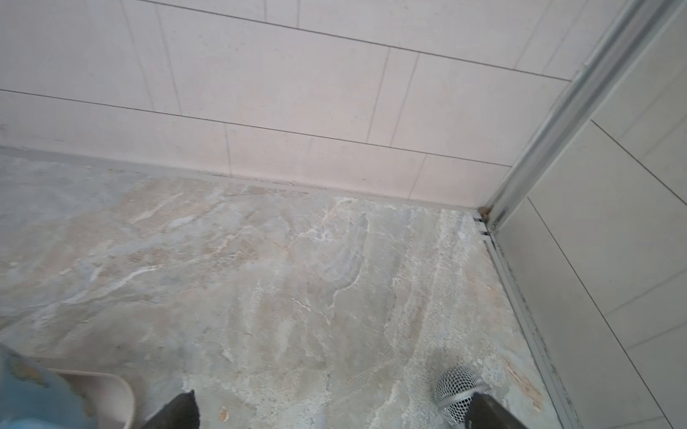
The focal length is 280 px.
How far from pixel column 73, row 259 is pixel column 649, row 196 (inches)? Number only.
24.9
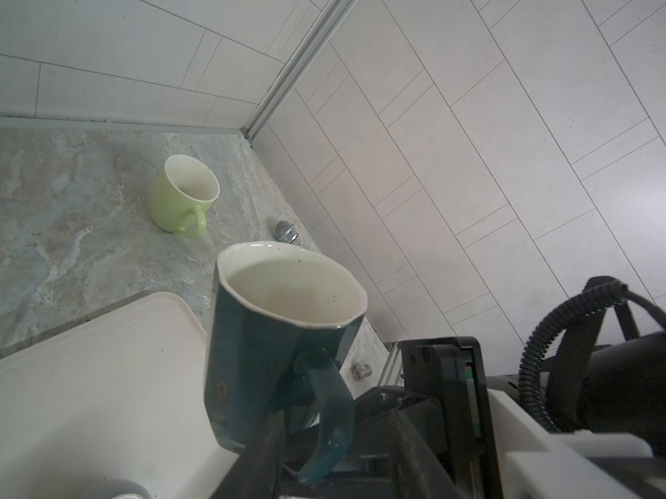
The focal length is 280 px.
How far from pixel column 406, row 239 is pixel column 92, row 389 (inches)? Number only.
26.2
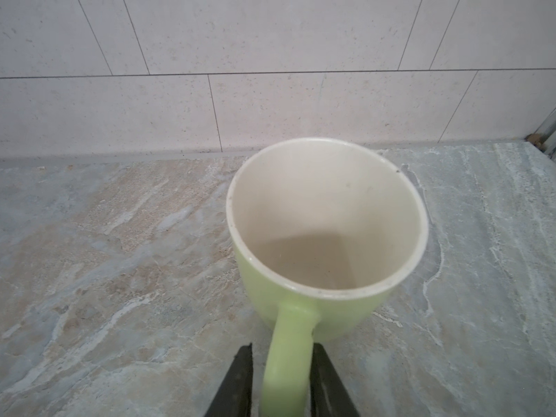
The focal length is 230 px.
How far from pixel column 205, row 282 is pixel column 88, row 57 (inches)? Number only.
9.5
